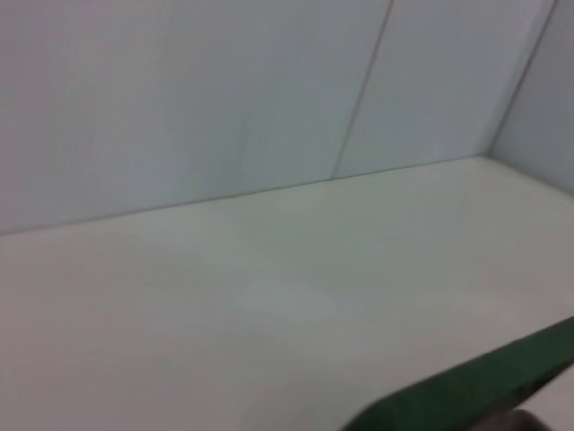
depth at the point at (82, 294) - 304 mm
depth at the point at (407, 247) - 470 mm
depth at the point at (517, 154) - 797 mm
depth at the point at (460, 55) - 606 mm
